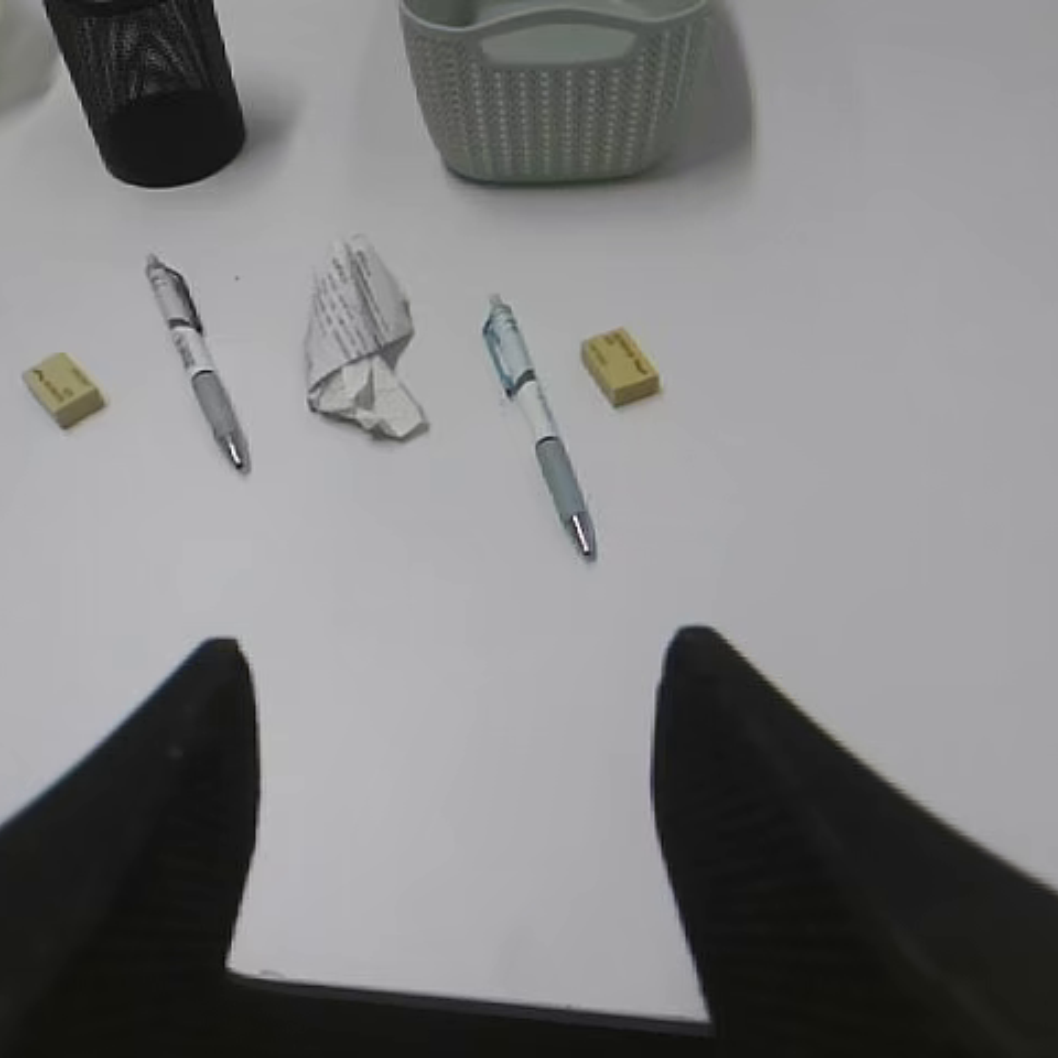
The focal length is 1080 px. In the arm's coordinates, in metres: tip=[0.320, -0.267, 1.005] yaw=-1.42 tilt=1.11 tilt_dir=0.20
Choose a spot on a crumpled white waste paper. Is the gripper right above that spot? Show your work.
Crumpled white waste paper: at (362, 340)
Spot straight below the gripper: below the picture
Offset right in the picture: about -0.054 m
Offset up in the picture: about 0.271 m
Picture right, in the arm's axes = (cos(yaw), sin(yaw)) = (cos(-1.42), sin(-1.42)) = (0.150, -0.989)
Picture up, in the arm's axes = (-sin(yaw), cos(yaw)) = (0.989, 0.150)
Move = offset right * picture right + offset up * picture up = -0.054 * (0.150, -0.989) + 0.271 * (0.989, 0.150) = (0.260, 0.094) m
Target = tip + move = (0.320, -0.267) + (0.260, 0.094) = (0.580, -0.173) m
Length of the move = sqrt(0.260^2 + 0.094^2) = 0.276 m
Lined up (within 0.02 m)? 0.276 >= 0.02, so no
